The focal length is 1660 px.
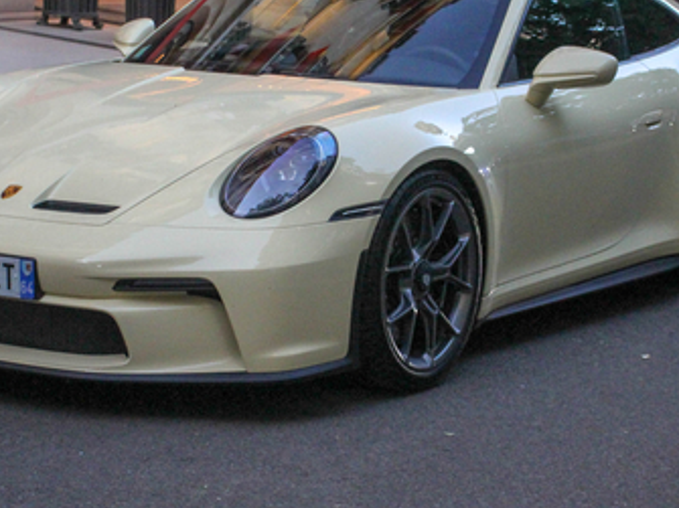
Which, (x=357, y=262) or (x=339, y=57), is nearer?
(x=357, y=262)

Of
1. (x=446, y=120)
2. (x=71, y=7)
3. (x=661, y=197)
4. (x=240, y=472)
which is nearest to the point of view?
(x=240, y=472)

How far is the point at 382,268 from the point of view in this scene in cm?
503

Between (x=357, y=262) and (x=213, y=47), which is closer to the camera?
(x=357, y=262)

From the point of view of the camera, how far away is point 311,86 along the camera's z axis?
5.59m

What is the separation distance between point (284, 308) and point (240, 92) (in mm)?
1053

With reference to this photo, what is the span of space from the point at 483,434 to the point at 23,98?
77.6 inches

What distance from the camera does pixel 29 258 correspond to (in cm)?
472

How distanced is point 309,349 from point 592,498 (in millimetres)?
948

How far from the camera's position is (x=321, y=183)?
16.1 feet

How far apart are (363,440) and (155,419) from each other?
2.04 feet

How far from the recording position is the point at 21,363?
4755 millimetres

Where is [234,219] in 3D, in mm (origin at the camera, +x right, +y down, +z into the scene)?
(-304, -99, 4779)

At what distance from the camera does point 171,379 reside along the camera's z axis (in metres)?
4.75

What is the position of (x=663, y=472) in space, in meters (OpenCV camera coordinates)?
(0.91, 0.61, 4.67)

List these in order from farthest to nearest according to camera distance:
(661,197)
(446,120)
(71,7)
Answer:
(71,7) > (661,197) > (446,120)

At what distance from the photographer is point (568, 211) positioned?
5947 mm

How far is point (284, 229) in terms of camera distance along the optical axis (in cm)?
477

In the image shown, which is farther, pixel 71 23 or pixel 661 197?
pixel 71 23

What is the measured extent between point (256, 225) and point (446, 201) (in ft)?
2.70

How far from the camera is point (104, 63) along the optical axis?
6.35 meters

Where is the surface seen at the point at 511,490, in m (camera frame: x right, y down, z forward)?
(0.46, 0.63, 4.46)

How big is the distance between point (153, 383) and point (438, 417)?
91 centimetres
